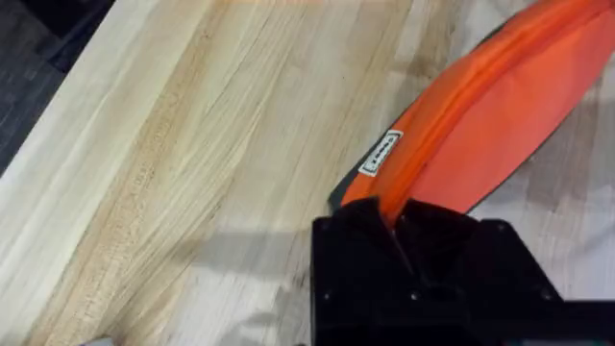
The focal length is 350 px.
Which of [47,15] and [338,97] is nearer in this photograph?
[338,97]

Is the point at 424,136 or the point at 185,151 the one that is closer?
the point at 424,136

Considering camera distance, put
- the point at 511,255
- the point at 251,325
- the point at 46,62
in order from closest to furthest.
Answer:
the point at 511,255, the point at 251,325, the point at 46,62

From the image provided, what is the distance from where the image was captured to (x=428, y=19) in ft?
1.09

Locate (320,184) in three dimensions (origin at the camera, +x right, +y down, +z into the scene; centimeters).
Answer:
(1.3, 0.6, 28.5)

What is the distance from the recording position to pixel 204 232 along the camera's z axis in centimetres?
27.4

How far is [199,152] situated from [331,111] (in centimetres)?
11.7

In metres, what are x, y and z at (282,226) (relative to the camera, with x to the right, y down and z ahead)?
(-0.017, 0.039, 0.275)

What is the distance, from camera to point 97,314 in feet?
0.84

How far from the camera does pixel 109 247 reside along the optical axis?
270mm

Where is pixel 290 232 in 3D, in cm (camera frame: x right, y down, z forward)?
(-1.1, 4.3, 27.4)

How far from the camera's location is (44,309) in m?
0.26

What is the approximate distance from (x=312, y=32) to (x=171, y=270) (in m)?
0.24

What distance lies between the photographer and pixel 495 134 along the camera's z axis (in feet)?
0.70

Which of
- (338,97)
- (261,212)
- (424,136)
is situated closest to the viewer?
(424,136)

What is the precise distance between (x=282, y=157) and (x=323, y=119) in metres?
0.05

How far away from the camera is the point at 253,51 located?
321mm

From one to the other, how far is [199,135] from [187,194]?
5.1cm

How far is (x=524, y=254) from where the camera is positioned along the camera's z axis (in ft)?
0.39

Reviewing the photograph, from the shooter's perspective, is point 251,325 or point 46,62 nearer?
point 251,325

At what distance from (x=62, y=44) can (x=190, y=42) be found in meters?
1.11

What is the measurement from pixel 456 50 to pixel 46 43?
1.39 meters

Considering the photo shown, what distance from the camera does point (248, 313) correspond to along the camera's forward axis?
257 mm
